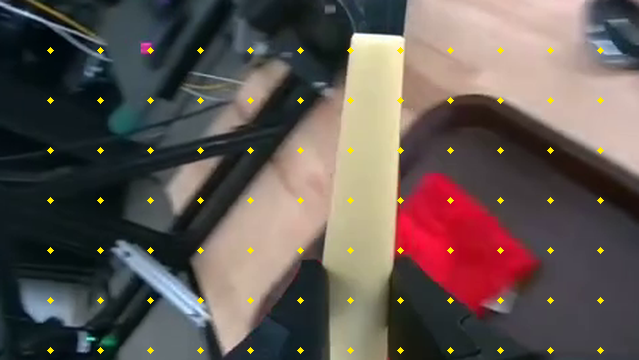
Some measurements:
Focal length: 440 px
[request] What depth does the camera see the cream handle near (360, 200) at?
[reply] 10.3 centimeters
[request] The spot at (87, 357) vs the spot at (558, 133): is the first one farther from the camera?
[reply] yes
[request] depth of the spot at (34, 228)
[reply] 48.8 centimeters
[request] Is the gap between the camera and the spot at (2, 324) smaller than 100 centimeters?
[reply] yes
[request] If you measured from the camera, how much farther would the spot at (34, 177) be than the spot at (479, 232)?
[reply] 13.2 centimeters
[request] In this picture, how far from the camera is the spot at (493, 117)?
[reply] 38.8 centimeters
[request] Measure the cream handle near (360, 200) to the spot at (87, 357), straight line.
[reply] 73.5 centimeters
